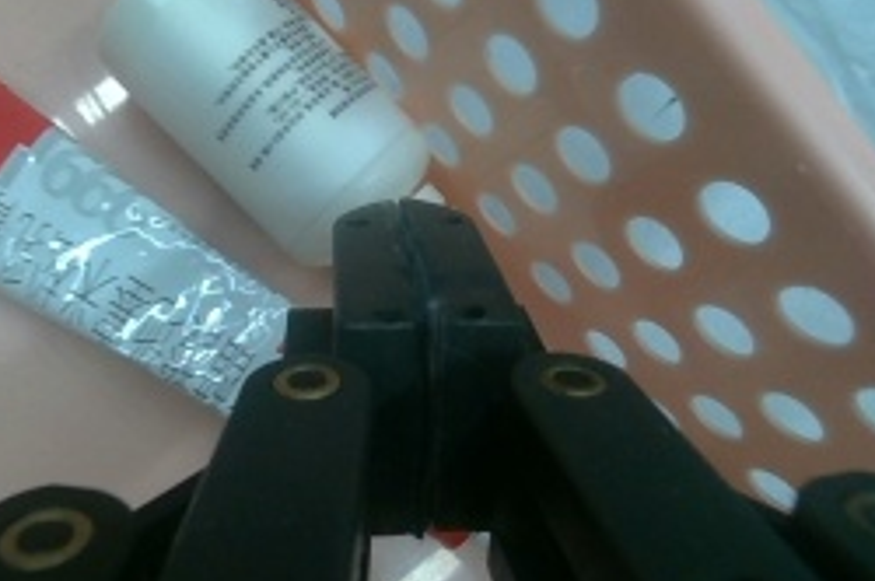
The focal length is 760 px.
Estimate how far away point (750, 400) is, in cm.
10.6
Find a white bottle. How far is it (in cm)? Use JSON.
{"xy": [264, 89], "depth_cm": 11.6}
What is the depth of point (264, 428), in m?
0.071
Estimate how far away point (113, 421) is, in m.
0.136
